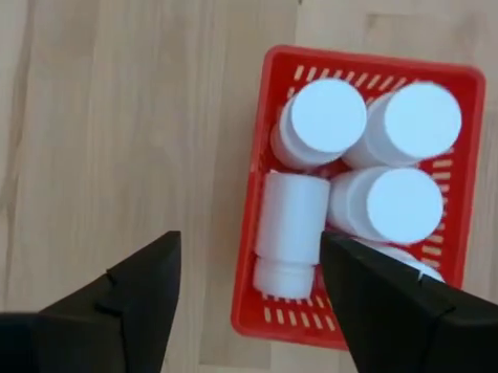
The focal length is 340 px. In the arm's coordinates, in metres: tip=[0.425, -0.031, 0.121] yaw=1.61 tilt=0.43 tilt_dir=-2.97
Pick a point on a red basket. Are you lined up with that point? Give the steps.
Red basket: at (293, 321)
Going straight down, the gripper lands at: (242, 226)
Gap right in the image ≈ 0.027 m
Gap up in the image ≈ -0.049 m
Image right, in the arm's axes = (cos(yaw), sin(yaw)) = (cos(1.61), sin(1.61)) = (-0.039, 0.999)
Image up, in the arm's axes = (-sin(yaw), cos(yaw)) = (-0.999, -0.039)
Move = gap right × image right + gap up × image up = 0.027 × (-0.039, 0.999) + (-0.049) × (-0.999, -0.039) = (0.048, 0.029) m
Goal = tip + move = (0.425, -0.031) + (0.048, 0.029) = (0.473, -0.002) m
Distance to move = √(0.048² + 0.029²) = 0.056 m
Lined up (within 0.02 m)? 0.056 ≥ 0.02, so no
